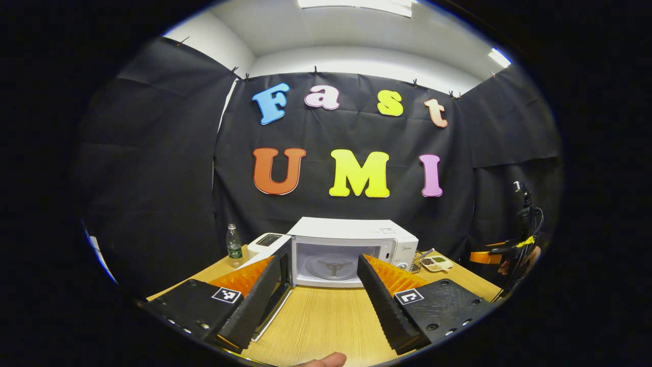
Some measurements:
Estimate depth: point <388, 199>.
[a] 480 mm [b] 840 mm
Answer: b
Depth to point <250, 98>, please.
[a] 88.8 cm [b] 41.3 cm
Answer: a
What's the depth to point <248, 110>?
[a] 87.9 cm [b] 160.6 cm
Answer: a
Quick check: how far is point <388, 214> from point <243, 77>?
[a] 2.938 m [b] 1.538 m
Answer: b
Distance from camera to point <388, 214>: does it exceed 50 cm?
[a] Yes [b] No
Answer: a
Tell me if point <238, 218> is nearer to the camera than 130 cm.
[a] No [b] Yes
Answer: b
